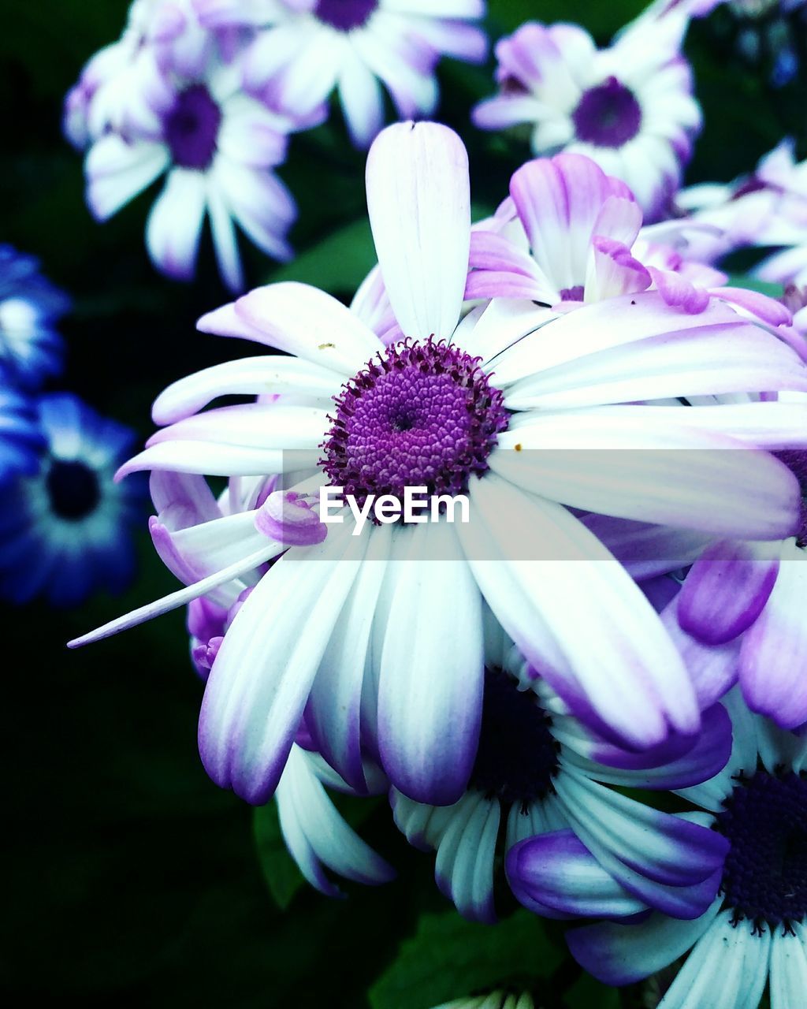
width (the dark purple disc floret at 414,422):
1.1 cm
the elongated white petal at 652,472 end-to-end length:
2.0 cm
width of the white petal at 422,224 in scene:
0.7 cm
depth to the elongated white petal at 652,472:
9.9 cm
